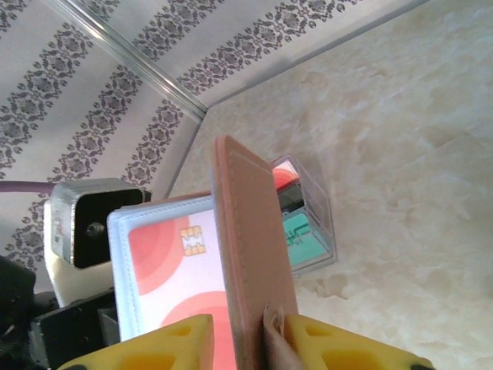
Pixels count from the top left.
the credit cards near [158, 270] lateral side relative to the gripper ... left
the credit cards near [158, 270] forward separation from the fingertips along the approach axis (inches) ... 1.7
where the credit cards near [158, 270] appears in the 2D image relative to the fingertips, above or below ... above
